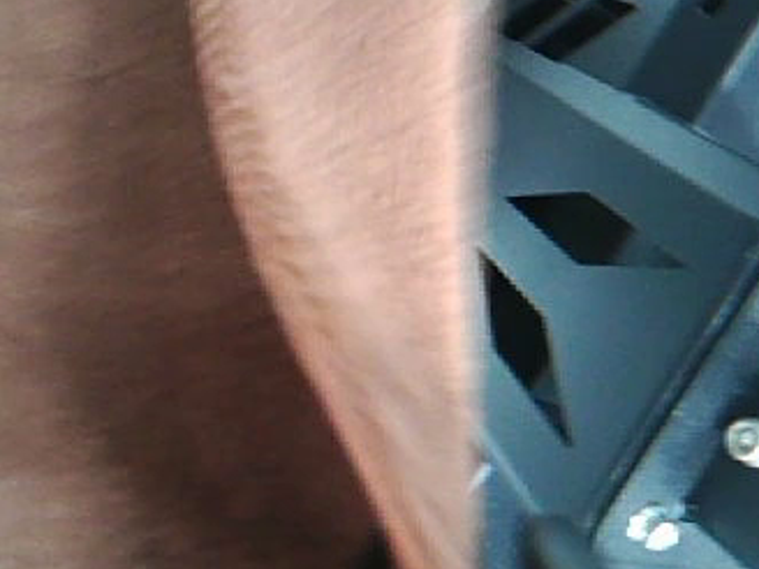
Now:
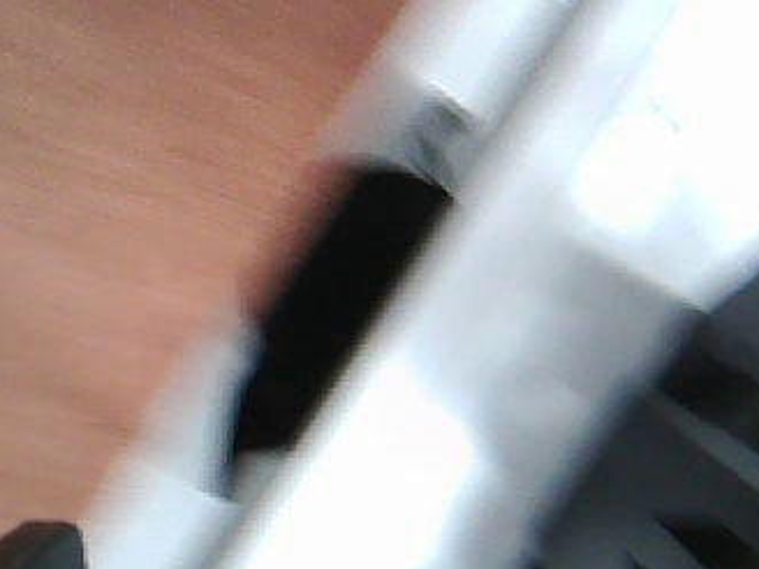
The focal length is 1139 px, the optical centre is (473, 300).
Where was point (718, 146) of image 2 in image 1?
out of view
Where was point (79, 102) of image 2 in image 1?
out of view
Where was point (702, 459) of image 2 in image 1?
[569, 120]
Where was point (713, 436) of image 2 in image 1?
[582, 87]
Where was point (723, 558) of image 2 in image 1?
[605, 250]
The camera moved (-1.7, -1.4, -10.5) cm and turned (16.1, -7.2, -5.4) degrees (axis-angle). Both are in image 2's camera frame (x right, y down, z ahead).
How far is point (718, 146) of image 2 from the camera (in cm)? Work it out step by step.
Match in image 1: out of view, so can't triangulate
Depth by eye: about 49.5 cm
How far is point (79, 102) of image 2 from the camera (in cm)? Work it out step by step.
Match in image 1: out of view, so can't triangulate
Depth by eye: about 20.5 cm
